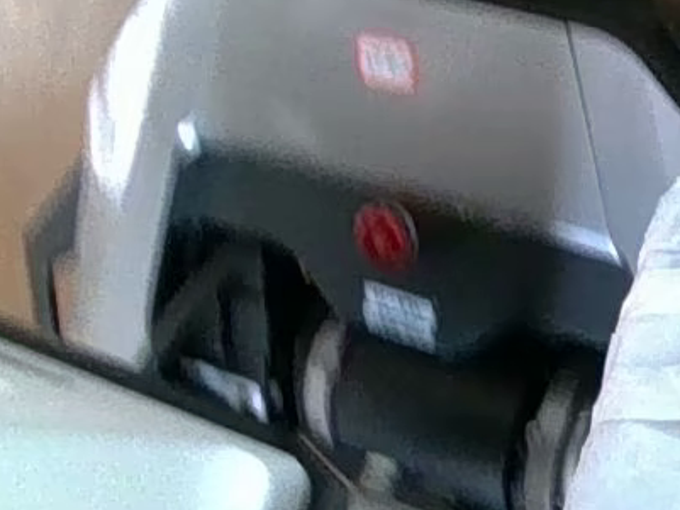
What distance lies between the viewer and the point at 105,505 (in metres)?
0.323

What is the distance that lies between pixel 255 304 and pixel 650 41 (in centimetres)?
30.0

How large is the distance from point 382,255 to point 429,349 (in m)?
0.056

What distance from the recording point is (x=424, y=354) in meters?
0.608

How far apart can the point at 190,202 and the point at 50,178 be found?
0.531 metres

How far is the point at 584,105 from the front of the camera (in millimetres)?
456

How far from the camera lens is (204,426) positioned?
368 mm

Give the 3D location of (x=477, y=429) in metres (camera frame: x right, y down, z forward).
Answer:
(0.076, 0.096, 0.604)

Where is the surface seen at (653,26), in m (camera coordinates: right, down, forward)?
(0.130, -0.097, 0.447)

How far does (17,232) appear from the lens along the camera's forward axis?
1.185 metres

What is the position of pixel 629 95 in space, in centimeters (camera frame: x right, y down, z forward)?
(11.8, -6.6, 44.0)

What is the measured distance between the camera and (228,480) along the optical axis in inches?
13.90

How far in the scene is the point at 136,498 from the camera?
13.00 inches

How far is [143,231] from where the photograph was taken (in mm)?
661

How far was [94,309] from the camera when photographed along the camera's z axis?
732 mm

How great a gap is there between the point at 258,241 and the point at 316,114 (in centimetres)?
10.4
